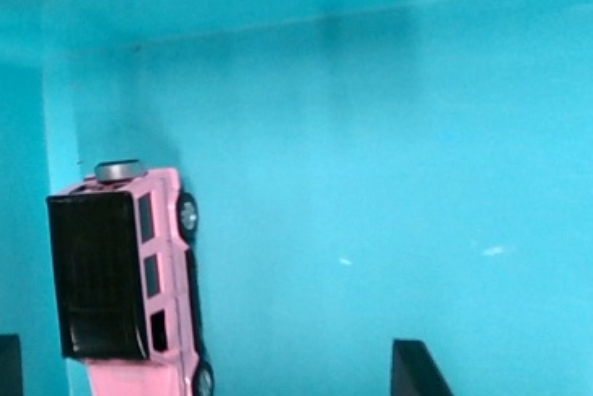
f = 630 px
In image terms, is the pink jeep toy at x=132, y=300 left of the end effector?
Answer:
Yep
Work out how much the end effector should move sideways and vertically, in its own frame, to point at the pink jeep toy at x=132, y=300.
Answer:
To center the pink jeep toy at x=132, y=300 on the tool axis, the gripper moves 1.5 inches to the left and 0.9 inches down.
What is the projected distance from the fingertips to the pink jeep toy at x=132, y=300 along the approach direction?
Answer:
Projected onto the approach axis, the distance from the fingertips to the pink jeep toy at x=132, y=300 comes to 3.6 inches.
